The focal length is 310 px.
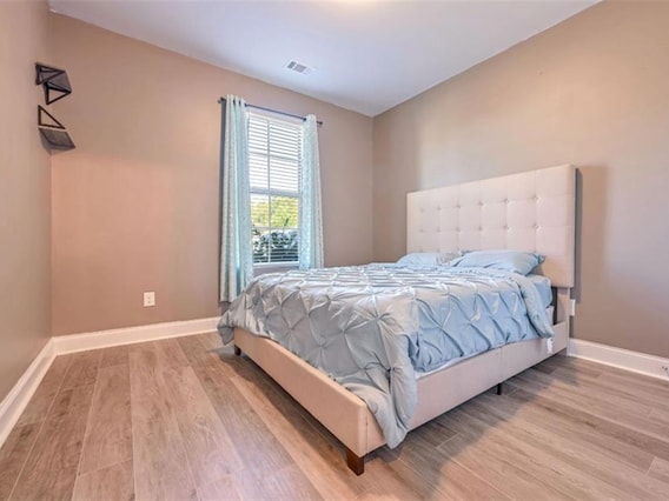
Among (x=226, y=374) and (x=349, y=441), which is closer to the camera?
(x=349, y=441)

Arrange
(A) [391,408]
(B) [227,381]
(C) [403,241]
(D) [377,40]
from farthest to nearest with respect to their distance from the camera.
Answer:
(C) [403,241] > (D) [377,40] > (B) [227,381] > (A) [391,408]

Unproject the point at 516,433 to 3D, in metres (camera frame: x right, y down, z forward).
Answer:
(0.86, 0.86, 1.42)

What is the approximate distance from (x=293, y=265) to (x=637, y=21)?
3518 millimetres

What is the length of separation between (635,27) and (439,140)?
165 centimetres

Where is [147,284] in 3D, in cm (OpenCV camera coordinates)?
(-172, 31, 283)

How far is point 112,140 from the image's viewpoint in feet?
8.75

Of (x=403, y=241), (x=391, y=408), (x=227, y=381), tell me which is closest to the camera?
(x=391, y=408)

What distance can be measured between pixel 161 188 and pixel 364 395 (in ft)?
8.84

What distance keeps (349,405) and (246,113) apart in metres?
3.14

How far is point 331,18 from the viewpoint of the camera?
8.03 ft

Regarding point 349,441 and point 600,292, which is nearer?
point 349,441

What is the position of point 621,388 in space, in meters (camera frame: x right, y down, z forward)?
(1.76, 0.85, 1.85)

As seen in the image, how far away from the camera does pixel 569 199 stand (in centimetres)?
234

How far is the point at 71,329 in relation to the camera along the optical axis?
252 cm

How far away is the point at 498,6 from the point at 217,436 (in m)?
3.39

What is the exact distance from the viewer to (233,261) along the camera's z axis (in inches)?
123

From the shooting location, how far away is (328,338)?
145 centimetres

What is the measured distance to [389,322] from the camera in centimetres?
124

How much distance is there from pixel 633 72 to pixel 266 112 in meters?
3.15

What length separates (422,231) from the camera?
3509mm

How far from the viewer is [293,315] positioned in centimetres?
175

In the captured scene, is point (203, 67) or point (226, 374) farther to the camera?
point (203, 67)
